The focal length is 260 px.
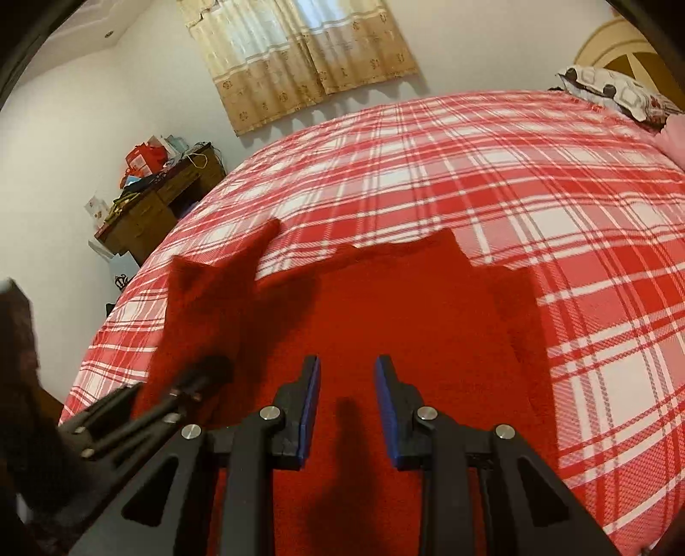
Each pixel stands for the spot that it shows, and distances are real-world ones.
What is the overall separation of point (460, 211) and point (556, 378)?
0.19m

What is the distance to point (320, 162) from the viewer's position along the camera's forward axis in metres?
0.51

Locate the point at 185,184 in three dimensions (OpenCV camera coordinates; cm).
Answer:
(-119.7, -83.0, 159.4)

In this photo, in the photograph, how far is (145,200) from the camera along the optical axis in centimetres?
126.4

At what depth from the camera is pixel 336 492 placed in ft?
0.36

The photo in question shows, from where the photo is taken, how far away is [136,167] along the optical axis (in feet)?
4.75

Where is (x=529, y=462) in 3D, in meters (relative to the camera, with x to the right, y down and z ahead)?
(0.052, 0.047, 0.049)

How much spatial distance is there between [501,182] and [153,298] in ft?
1.81

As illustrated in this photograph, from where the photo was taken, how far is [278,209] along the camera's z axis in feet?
1.32

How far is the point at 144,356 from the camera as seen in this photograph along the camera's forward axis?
0.28 metres

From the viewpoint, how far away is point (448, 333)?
0.15 metres

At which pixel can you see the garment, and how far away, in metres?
(407, 308), 0.173 metres

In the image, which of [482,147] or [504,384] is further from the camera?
[482,147]

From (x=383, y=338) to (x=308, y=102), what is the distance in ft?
6.46

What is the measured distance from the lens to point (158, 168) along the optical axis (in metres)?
1.59

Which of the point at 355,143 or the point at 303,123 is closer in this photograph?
the point at 355,143

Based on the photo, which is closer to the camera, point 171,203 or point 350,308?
point 350,308

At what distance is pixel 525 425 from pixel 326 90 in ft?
6.46
